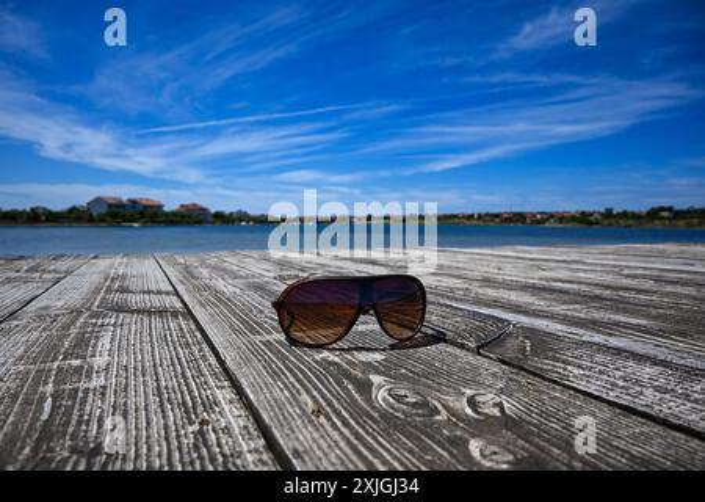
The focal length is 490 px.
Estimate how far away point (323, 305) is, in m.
0.441
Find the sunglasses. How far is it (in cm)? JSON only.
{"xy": [348, 305], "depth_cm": 45.3}
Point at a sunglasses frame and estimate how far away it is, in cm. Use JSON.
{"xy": [359, 306], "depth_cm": 45.6}
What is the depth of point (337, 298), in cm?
44.7
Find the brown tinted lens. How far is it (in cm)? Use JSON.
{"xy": [320, 311], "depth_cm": 43.7}
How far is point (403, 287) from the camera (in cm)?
47.2
